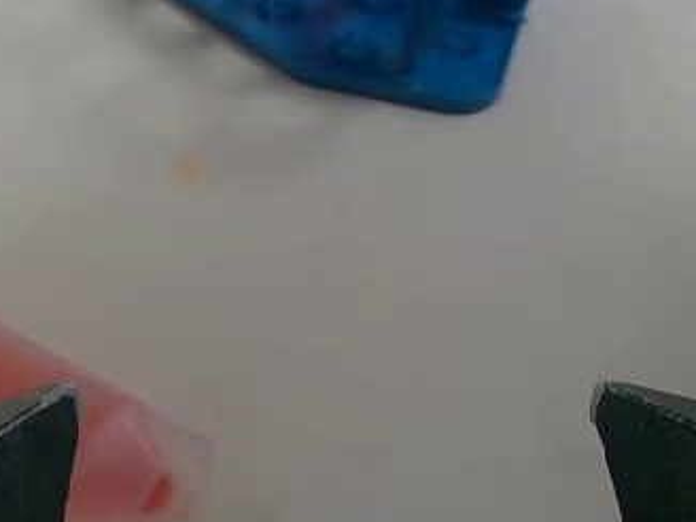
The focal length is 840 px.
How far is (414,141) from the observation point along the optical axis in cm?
25.3

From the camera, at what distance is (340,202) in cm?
23.0

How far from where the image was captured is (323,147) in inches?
9.74

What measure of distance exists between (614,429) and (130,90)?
0.202 meters

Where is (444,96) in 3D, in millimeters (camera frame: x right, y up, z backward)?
(28, 49, -262)

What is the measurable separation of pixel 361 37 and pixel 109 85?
83 millimetres

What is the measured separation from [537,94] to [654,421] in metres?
0.200

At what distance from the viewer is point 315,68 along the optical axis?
0.886 ft

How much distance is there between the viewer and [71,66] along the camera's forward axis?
0.266 meters

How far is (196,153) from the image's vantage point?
24.0 centimetres

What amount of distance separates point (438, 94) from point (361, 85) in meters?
0.024

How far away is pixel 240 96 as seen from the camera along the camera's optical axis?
26.3 centimetres

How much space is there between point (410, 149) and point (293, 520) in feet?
0.425

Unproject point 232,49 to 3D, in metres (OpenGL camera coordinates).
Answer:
(-0.039, 0.070, -0.284)

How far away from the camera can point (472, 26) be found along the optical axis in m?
0.294

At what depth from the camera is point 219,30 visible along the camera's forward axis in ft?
0.954

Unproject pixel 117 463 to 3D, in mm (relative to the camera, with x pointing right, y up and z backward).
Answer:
(-41, -36, -142)
